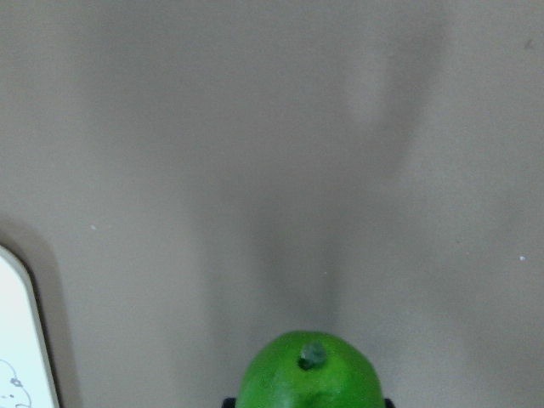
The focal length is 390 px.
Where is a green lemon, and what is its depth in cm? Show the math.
Location: (307, 369)
Endpoints: (247, 369), (373, 369)
Size in pixels = 373 - 247 = 126 px
Actual size ≈ 4.7 cm
Depth = focal length · actual size / size in pixels = 390 · 4.7 / 126 = 14.5 cm
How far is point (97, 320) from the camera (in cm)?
27.2
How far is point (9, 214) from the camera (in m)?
0.244
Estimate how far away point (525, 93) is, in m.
0.168
